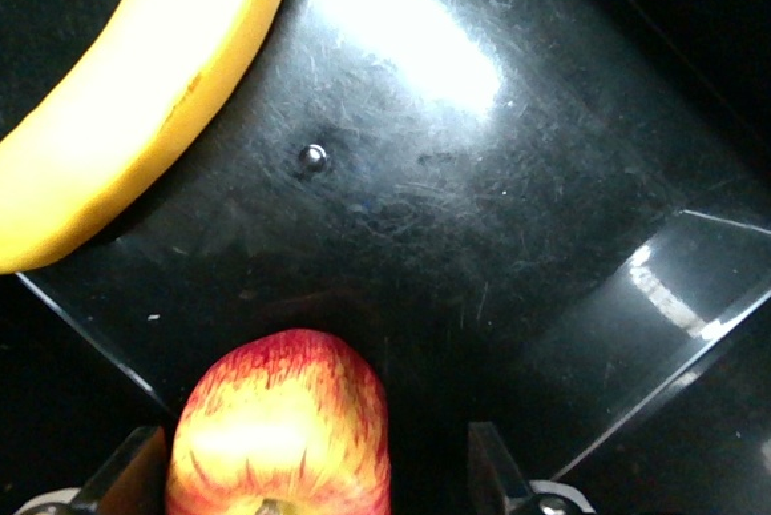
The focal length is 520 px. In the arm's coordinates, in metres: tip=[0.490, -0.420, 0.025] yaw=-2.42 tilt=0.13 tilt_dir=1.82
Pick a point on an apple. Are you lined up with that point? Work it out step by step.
Apple: at (278, 471)
Spot straight below the gripper: (320, 436)
Gap right in the image ≈ -0.006 m
Gap up in the image ≈ 0.010 m (measured parallel to the ground, though from here the point appears below the landing spot)
Image right, in the arm's axes = (cos(yaw), sin(yaw)) = (cos(-2.42), sin(-2.42)) = (-0.751, -0.661)
Image up, in the arm's axes = (-sin(yaw), cos(yaw)) = (0.661, -0.751)
Move = gap right × image right + gap up × image up = -0.006 × (-0.751, -0.661) + 0.010 × (0.661, -0.751) = (0.011, -0.004) m
Goal = tip + move = (0.490, -0.420) + (0.011, -0.004) = (0.501, -0.424) m
Length of the move = √(0.011² + (-0.004)²) = 0.012 m
Lined up (within 0.02 m)? 0.012 < 0.02, so yes
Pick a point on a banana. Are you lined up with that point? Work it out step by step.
Banana: at (181, 39)
Spot straight below the gripper: (320, 436)
Gap right in the image ≈ -0.032 m
Gap up in the image ≈ 0.121 m
Image right, in the arm's axes = (cos(yaw), sin(yaw)) = (cos(-2.42), sin(-2.42)) = (-0.751, -0.661)
Image up, in the arm's axes = (-sin(yaw), cos(yaw)) = (0.661, -0.751)
Move = gap right × image right + gap up × image up = -0.032 × (-0.751, -0.661) + 0.121 × (0.661, -0.751) = (0.104, -0.070) m
Goal = tip + move = (0.490, -0.420) + (0.104, -0.070) = (0.594, -0.490) m
Length of the move = √(0.104² + (-0.070)²) = 0.125 m
Lined up (within 0.02 m)? 0.125 ≥ 0.02, so no
